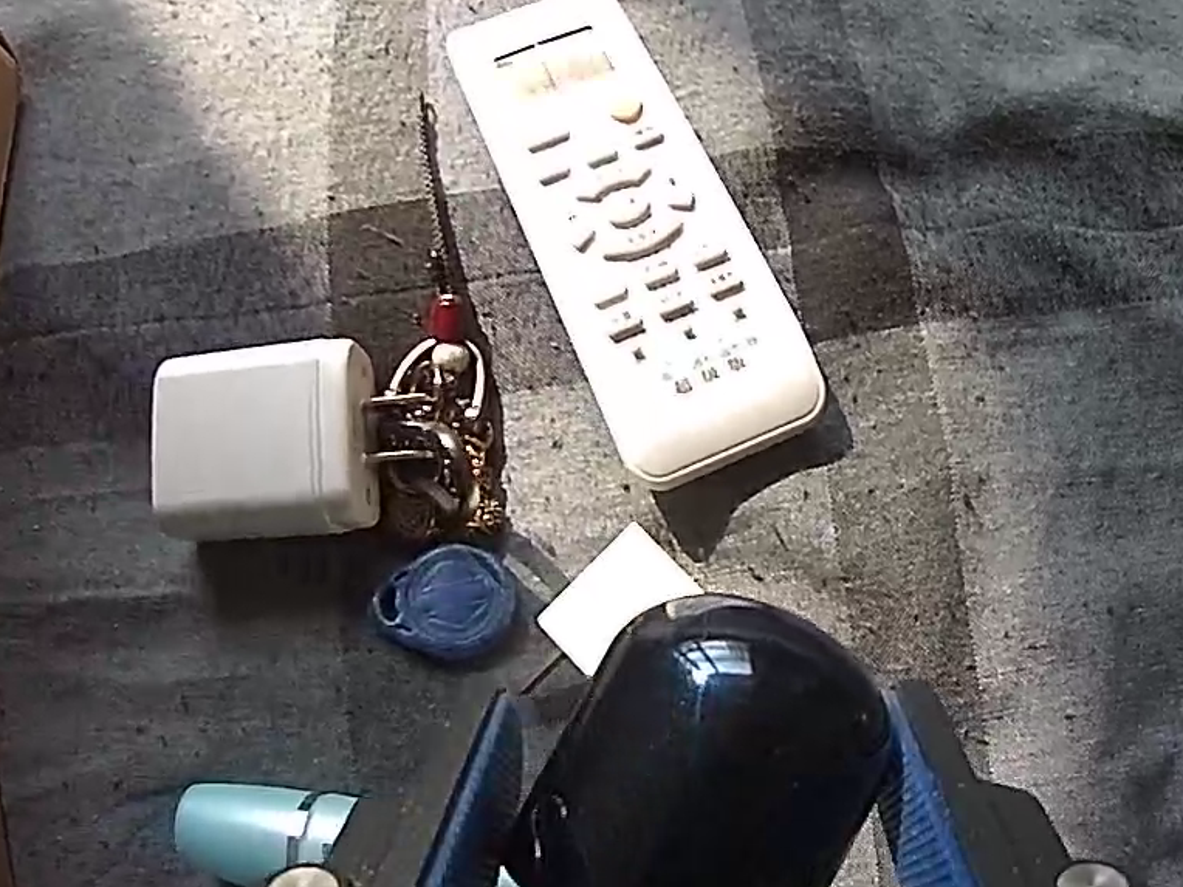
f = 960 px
With the gripper camera fixed, should the white charger block at column 256, row 438 be shifted right or left to centre it horizontally? right
Imagine someone sliding the white charger block at column 256, row 438 over to the white air-conditioner remote. Right or left, in the image? right
Is the 1 inch finger gap too small to fit the white air-conditioner remote? (yes/no) yes
